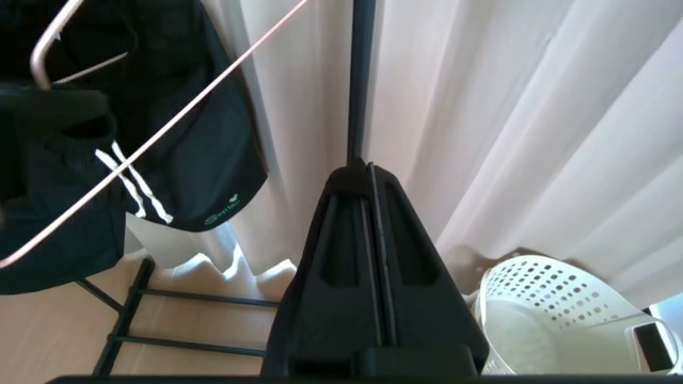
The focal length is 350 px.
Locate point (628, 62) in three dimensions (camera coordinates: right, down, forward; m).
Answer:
(0.422, -0.188, 0.504)

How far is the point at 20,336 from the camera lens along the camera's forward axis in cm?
114.4

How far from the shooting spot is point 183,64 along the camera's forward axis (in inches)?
19.79

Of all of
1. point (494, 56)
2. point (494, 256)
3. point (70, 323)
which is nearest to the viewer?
point (494, 56)

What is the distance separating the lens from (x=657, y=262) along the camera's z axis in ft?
3.089

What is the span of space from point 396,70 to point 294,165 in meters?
0.315

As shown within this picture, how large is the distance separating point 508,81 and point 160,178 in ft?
1.940

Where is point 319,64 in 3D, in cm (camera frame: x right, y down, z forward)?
(-3.6, -22.7, 62.3)

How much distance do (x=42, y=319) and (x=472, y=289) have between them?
1482 mm

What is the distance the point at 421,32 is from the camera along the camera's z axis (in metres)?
0.558

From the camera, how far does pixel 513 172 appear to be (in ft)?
2.396

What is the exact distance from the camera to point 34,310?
3.931 feet

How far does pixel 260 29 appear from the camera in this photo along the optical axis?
1.702ft

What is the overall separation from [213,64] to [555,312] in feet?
4.030

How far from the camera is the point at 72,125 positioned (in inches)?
15.98

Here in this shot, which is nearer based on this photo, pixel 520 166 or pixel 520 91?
pixel 520 91

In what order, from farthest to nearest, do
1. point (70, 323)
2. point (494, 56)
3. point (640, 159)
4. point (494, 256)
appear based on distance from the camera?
1. point (70, 323)
2. point (494, 256)
3. point (640, 159)
4. point (494, 56)

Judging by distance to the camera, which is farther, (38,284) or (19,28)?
(38,284)

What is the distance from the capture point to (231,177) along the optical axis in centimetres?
65.7

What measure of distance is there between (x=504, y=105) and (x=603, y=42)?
5.92 inches

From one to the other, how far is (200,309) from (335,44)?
105.0 cm

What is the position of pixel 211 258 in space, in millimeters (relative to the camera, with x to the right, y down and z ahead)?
(-449, 238, 1215)

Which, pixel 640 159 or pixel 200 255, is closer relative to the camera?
pixel 640 159
